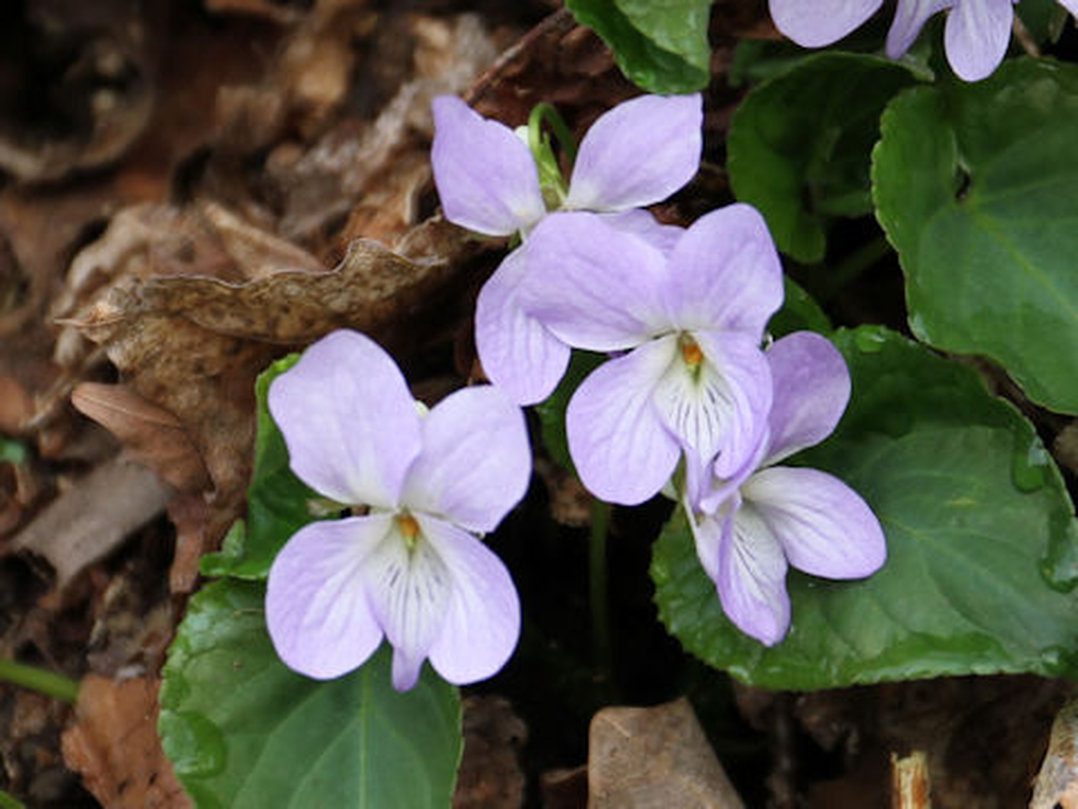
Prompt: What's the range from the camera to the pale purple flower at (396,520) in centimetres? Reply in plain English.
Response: Measured from the camera, the pale purple flower at (396,520) is 11.0 centimetres away.

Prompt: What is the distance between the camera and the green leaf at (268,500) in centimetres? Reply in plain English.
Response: The image puts the green leaf at (268,500) at a depth of 11.9 centimetres.

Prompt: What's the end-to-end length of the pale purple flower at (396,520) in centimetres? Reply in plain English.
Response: Tip to tip, the pale purple flower at (396,520) measures about 1.8 centimetres.

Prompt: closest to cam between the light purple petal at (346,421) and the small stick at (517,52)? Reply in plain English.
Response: Between the light purple petal at (346,421) and the small stick at (517,52), the one closer to the camera is the light purple petal.

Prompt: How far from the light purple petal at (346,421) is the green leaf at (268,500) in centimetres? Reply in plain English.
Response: The light purple petal at (346,421) lies at a distance from the green leaf at (268,500) of about 1.5 centimetres.

